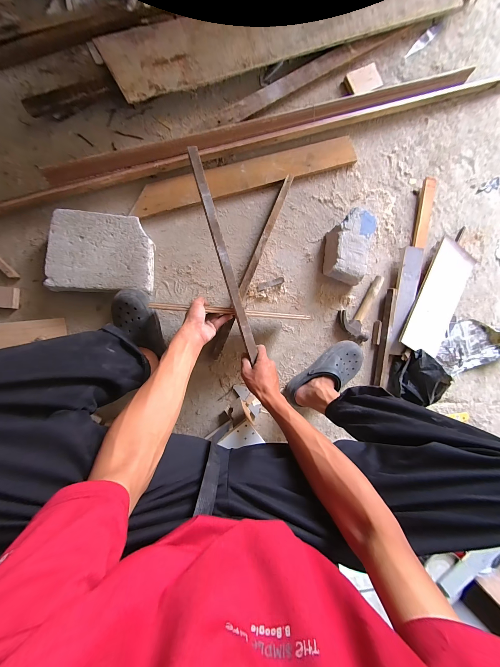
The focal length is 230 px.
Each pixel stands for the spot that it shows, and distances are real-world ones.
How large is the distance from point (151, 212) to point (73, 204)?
220mm

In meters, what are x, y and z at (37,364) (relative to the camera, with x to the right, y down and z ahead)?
(-0.317, 0.047, 0.349)

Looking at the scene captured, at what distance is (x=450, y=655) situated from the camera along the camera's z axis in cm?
18.7

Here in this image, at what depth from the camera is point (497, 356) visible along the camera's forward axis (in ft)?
2.767

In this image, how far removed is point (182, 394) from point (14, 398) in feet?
0.700

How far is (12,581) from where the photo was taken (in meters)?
0.170

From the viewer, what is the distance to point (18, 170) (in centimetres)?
65.3

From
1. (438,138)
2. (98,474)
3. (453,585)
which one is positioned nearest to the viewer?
(98,474)

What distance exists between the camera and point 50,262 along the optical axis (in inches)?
23.69

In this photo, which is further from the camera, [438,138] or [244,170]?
[438,138]

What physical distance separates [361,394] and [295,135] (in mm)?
791

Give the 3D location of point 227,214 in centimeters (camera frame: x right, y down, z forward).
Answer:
(-7.1, -36.8, 72.7)

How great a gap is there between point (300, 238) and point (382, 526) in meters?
0.721

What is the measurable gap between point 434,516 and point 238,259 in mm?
704

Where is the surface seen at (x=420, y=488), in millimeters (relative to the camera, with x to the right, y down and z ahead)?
(254, 230, 350)

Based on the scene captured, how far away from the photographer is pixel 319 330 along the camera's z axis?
0.780 m

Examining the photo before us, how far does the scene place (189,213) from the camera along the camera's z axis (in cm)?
71.2

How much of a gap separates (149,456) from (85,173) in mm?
755

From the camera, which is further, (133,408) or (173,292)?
(173,292)

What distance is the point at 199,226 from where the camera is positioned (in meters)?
0.720

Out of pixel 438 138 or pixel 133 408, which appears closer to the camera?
pixel 133 408

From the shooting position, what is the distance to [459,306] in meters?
0.846

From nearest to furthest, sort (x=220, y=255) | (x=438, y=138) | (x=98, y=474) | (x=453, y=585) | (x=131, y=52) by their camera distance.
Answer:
(x=98, y=474) < (x=220, y=255) < (x=131, y=52) < (x=453, y=585) < (x=438, y=138)
